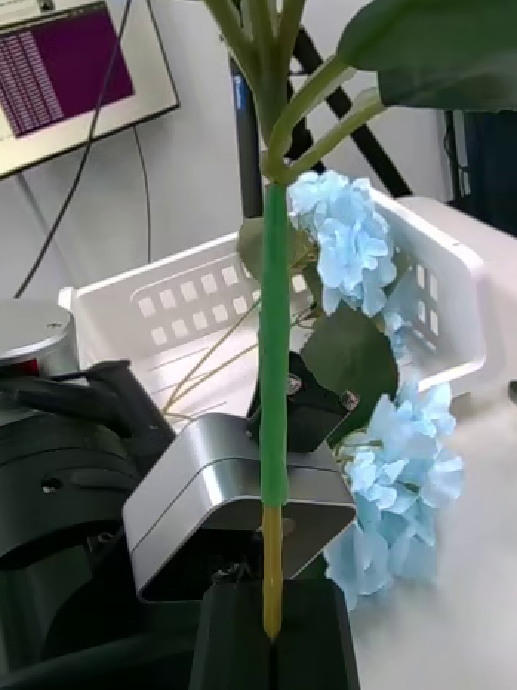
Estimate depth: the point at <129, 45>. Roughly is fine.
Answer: roughly 173 cm
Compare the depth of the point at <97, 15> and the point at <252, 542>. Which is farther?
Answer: the point at <97, 15>
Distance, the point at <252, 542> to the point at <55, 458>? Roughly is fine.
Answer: roughly 10 cm
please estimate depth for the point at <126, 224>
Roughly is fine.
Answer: roughly 211 cm
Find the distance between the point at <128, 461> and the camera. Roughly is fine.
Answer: roughly 23 cm
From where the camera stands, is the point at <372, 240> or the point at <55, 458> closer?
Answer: the point at <55, 458>
